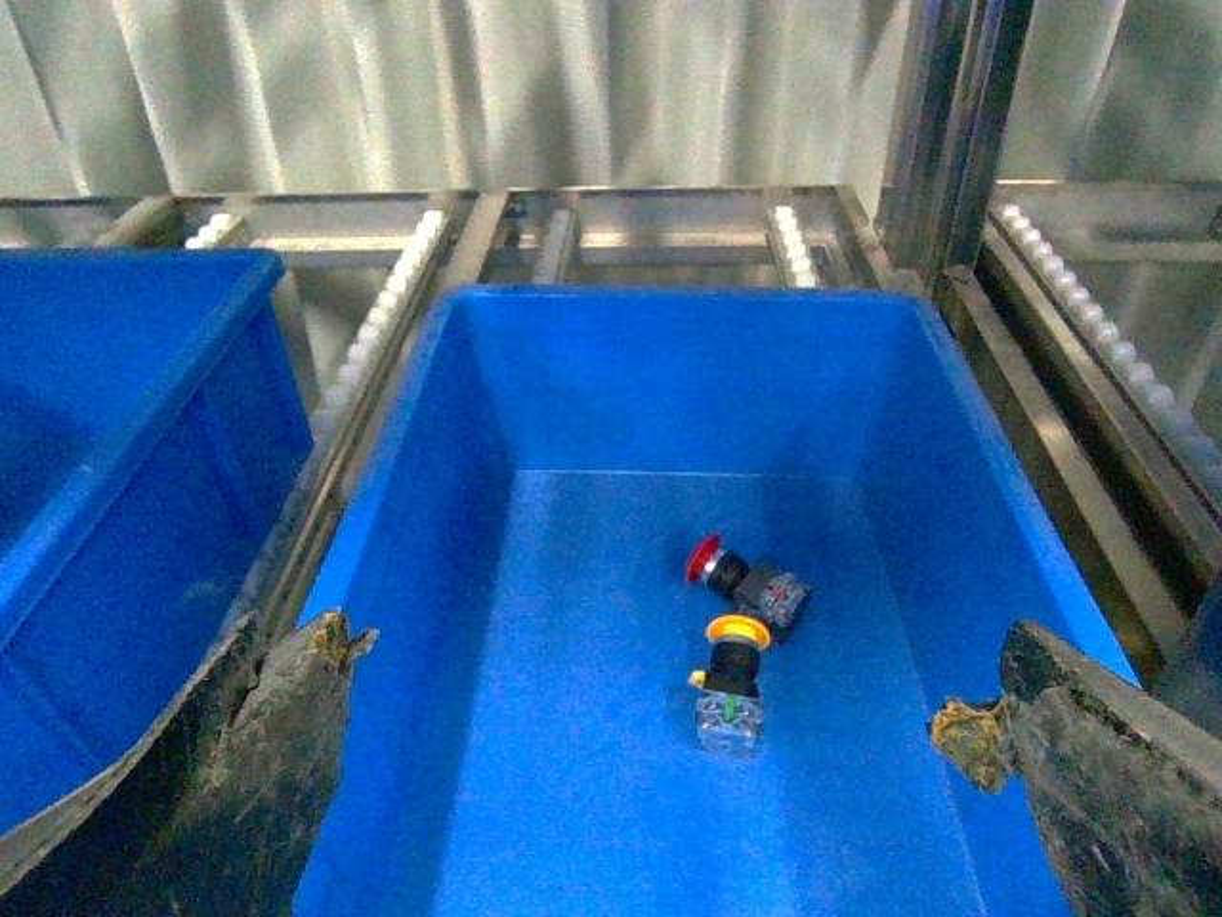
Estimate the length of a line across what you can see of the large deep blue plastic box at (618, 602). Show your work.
True span ≈ 33.8 cm
Edges: (310, 602), (1093, 602)
Apparent span = 1093 − 310 = 783 px
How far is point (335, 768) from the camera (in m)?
0.094
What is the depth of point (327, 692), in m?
0.092
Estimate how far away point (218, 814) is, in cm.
7.2
